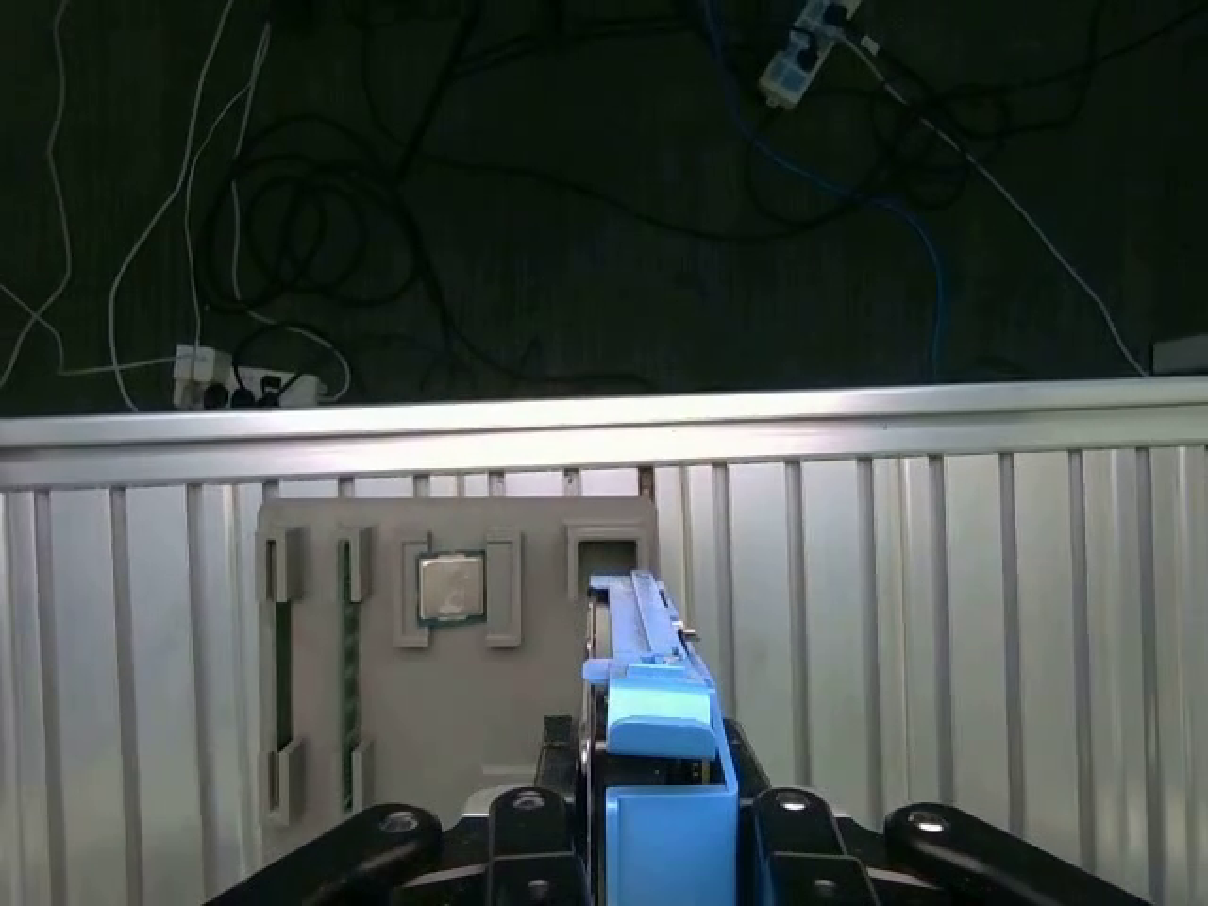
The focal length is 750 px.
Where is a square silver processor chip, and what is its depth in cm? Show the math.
Pixel: (450, 576)
Endpoints: (452, 553), (452, 621)
Size in pixels = 621 - 553 = 68 px
Real size ≈ 3.5 cm
Distance = focal length · real size / size in pixels = 750 · 3.5 / 68 = 38.6 cm
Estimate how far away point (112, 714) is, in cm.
39.2
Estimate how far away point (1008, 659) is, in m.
0.412
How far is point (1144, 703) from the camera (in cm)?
41.6
